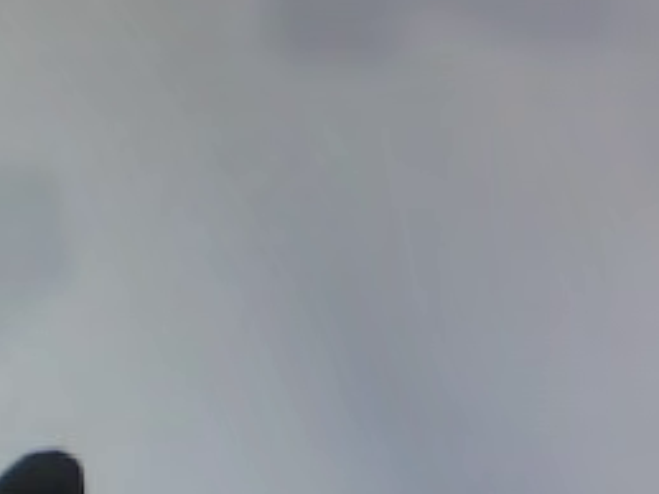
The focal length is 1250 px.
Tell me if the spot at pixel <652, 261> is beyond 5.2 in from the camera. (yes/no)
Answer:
yes
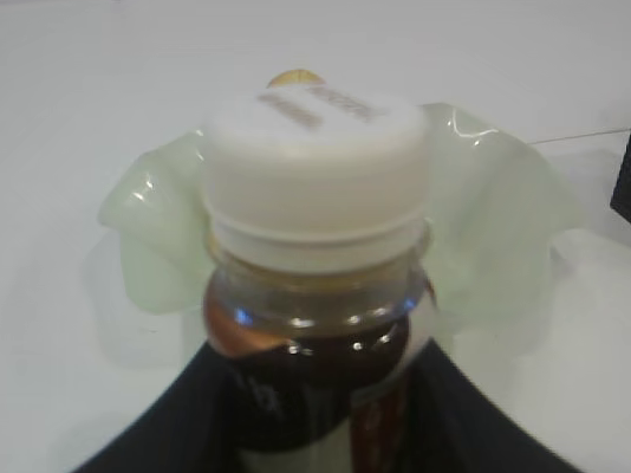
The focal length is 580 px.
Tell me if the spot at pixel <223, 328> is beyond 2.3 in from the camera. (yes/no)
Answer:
yes
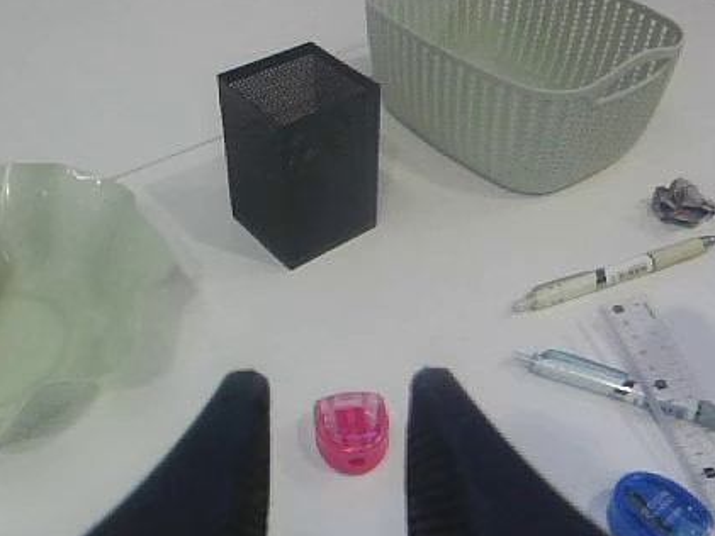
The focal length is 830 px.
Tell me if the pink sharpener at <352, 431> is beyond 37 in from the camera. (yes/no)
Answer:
no
